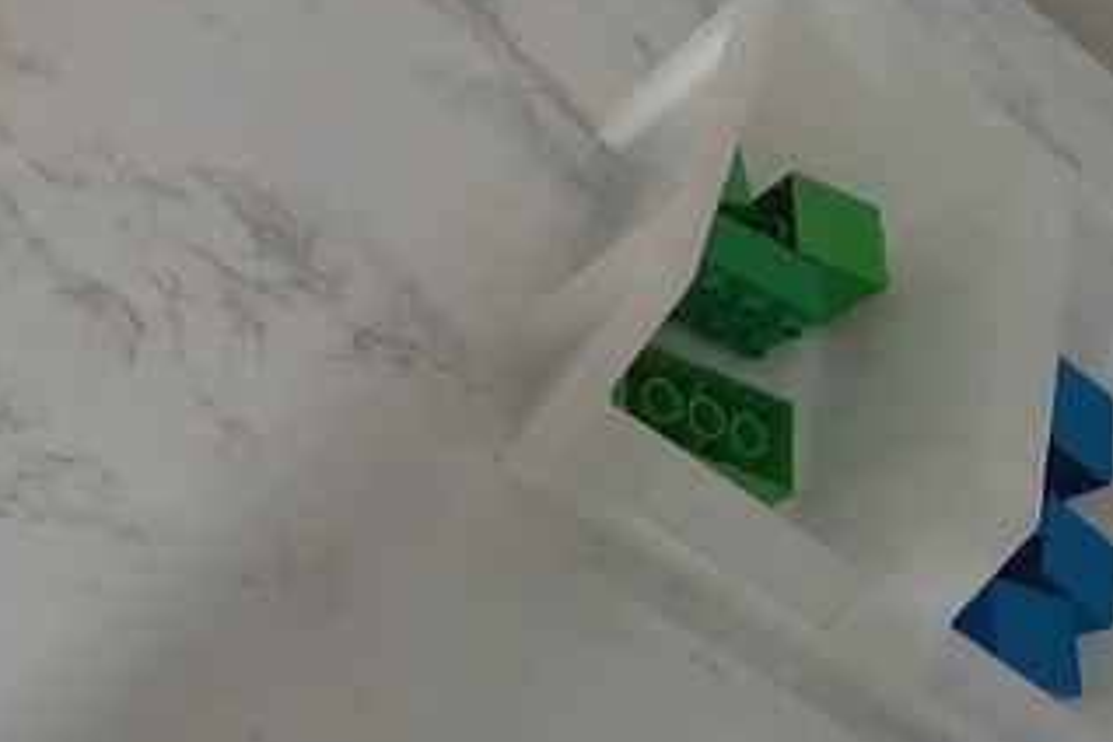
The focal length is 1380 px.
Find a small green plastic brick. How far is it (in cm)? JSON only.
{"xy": [757, 295], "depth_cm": 41.6}
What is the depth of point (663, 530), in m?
0.36
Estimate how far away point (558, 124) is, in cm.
44.2
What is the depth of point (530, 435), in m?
0.35
